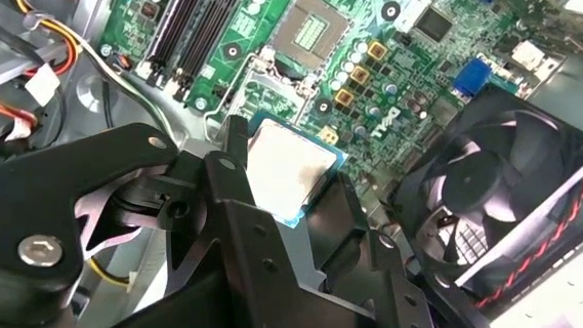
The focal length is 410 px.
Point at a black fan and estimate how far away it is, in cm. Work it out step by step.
Position in the image: (499, 158)
Edge pixels: (413, 245), (545, 112)
Span in pixels = √((545 - 413)² + (245 - 112)²) = 187 px
Real span ≈ 9.4 cm
Depth = focal length · real span / span in pixels = 410 · 9.4 / 187 = 20.6 cm
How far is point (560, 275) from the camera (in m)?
0.166
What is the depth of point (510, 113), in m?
0.212
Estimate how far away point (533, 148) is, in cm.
19.2
